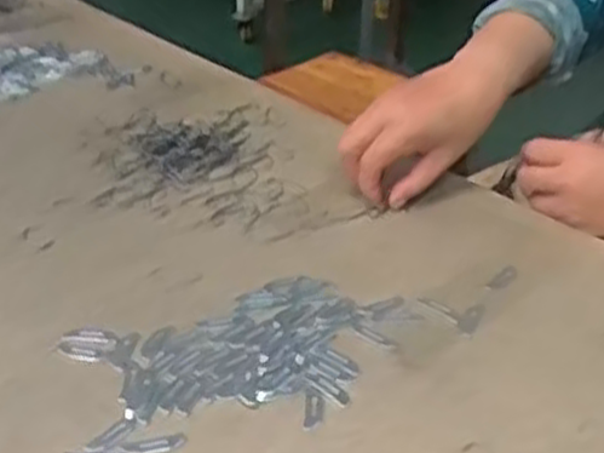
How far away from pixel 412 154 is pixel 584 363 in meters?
0.22

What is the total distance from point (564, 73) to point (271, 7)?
0.96 meters

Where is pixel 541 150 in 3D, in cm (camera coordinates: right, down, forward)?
(18.3, -5.8, 71.7)

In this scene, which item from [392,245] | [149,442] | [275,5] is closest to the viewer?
[149,442]

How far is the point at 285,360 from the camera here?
1.891 feet

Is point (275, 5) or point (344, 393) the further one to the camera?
point (275, 5)

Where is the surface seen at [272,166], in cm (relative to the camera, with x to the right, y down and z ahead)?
(-2.4, -5.0, 78.2)

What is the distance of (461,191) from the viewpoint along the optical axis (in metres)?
0.75

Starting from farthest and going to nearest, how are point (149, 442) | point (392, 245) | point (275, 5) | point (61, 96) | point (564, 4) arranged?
point (275, 5) > point (61, 96) > point (564, 4) > point (392, 245) > point (149, 442)

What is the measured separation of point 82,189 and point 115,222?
0.220 feet

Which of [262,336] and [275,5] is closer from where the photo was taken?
[262,336]

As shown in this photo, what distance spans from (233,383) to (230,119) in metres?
0.35

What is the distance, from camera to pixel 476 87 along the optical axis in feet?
2.27

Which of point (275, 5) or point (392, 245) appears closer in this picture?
point (392, 245)

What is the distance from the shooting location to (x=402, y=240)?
2.339 ft

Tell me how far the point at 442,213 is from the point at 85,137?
31.6cm

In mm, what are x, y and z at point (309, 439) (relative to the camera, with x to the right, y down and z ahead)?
(4, 120, 525)

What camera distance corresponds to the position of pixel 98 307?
2.031 ft

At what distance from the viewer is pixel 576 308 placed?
0.63m

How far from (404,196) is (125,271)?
8.92 inches

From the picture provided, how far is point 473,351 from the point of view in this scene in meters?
0.59

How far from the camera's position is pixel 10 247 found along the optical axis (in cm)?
67.5

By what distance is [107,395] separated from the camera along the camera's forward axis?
0.55 m
